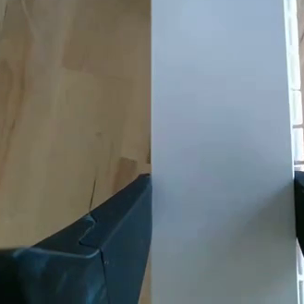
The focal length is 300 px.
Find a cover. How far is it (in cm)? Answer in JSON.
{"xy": [220, 110], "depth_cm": 10.2}
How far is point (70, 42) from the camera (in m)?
0.166
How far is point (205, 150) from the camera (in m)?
0.101
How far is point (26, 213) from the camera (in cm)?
16.4
